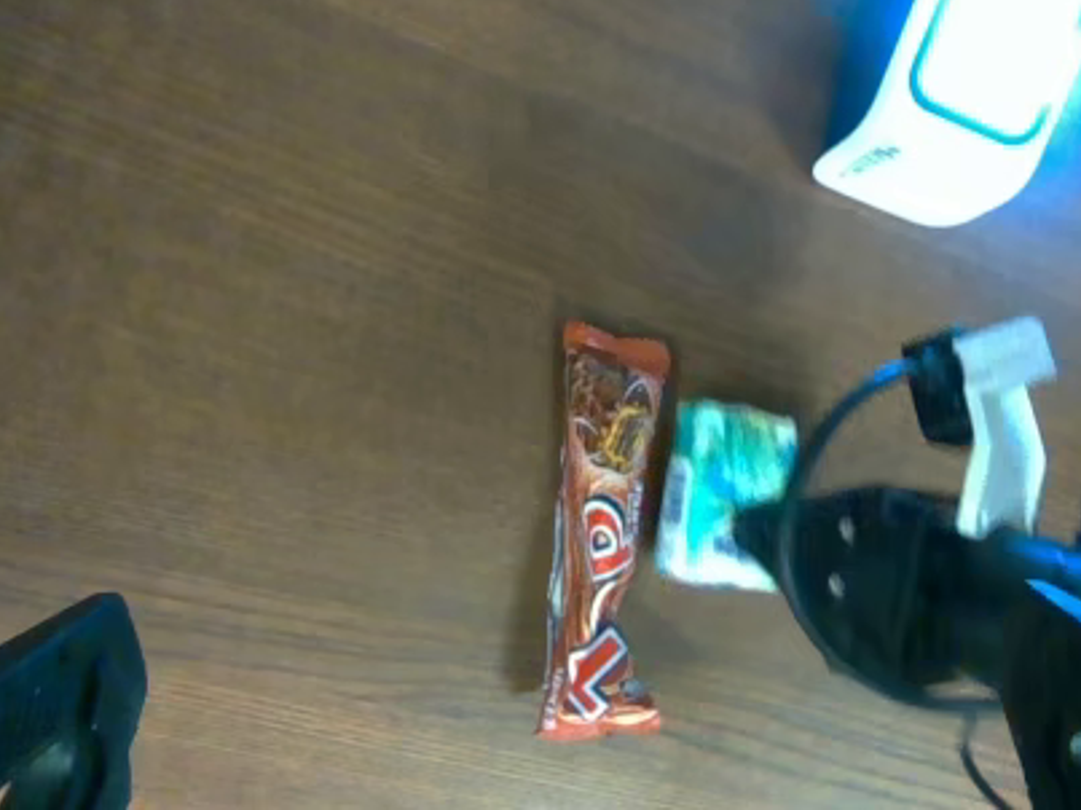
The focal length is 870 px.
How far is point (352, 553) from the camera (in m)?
0.360
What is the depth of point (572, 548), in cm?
36.7
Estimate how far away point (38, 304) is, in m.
0.335
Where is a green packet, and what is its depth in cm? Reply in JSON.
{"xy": [730, 459], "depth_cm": 37.9}
